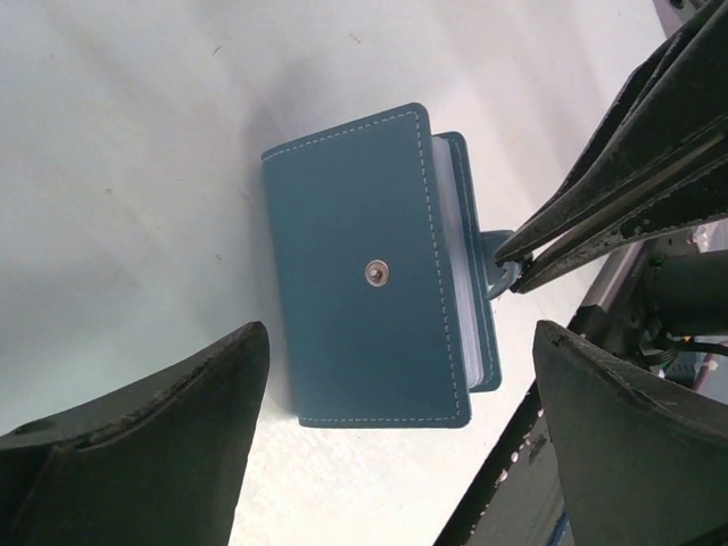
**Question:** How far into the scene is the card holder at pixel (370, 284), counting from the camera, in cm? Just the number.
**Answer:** 16.4

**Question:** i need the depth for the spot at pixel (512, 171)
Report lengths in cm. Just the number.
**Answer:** 29.1

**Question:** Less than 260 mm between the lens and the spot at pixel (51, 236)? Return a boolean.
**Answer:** True

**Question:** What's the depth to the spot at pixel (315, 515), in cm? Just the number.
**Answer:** 19.4

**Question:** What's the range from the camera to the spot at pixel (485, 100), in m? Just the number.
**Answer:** 0.283

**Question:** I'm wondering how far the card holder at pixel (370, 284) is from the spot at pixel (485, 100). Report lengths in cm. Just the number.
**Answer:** 17.3

